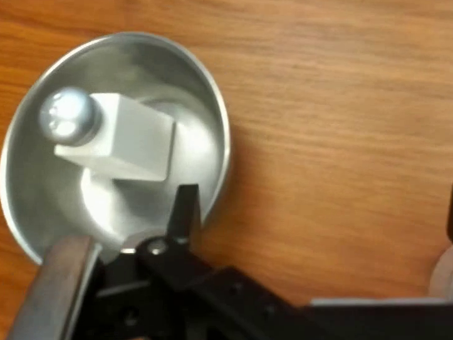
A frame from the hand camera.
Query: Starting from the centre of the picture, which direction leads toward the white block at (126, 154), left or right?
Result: Left
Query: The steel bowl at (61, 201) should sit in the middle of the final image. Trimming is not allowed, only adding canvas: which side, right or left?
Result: Left
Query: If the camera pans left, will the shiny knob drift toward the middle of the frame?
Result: Yes
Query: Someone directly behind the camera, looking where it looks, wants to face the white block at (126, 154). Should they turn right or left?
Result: Left
